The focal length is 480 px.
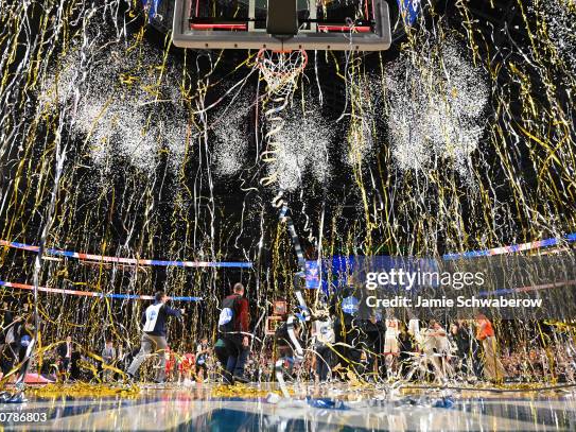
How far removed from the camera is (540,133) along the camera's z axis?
9.75 m

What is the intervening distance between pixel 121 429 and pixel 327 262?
1216 centimetres

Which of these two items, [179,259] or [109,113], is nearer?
[109,113]

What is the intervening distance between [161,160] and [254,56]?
431 cm

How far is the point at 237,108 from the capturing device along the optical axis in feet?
33.5

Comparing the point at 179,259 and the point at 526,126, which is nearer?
the point at 526,126

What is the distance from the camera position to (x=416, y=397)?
4678 mm

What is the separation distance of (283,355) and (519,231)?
1006 centimetres

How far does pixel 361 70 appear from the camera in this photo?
8.79m

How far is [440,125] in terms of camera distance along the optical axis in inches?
384

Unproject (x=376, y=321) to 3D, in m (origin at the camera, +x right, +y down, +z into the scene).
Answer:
(1.75, 2.09, 9.54)

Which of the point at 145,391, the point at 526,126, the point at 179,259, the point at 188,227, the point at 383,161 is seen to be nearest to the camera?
the point at 145,391

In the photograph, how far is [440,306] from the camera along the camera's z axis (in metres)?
9.92

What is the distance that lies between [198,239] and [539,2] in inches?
660

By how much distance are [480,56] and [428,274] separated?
4.73 m

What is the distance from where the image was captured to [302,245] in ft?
60.1

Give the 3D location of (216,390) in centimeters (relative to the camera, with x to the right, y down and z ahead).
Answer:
(-90, 221, 614)

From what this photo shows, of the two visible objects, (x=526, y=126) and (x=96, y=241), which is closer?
(x=526, y=126)

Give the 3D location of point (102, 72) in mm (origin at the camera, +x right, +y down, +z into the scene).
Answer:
(-3174, -2449, 8281)

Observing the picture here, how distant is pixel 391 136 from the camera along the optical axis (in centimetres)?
1090

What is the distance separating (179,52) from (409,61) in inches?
158

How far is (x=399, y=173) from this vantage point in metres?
12.8

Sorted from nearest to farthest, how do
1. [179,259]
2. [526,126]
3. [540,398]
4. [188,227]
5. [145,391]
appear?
1. [540,398]
2. [145,391]
3. [526,126]
4. [188,227]
5. [179,259]
